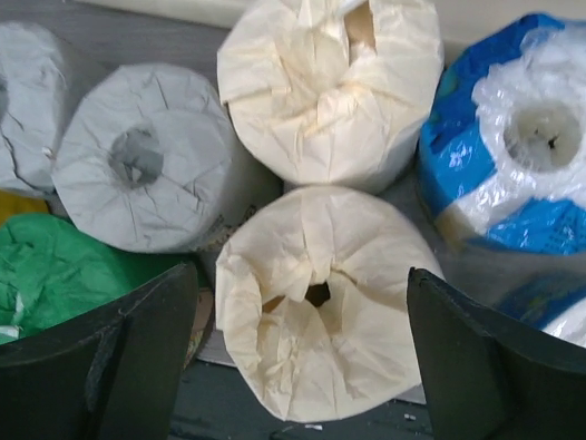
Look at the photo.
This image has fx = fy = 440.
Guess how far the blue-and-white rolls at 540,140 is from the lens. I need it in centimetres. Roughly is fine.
20 cm
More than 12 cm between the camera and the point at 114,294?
Yes
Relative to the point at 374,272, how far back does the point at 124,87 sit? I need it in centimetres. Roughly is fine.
5 cm
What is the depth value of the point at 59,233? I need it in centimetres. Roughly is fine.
24 cm
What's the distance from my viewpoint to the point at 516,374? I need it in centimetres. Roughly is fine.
7 cm
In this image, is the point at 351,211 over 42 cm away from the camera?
No
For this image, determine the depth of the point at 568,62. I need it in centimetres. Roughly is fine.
18 cm
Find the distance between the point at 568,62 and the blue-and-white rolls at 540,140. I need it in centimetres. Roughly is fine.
4 cm
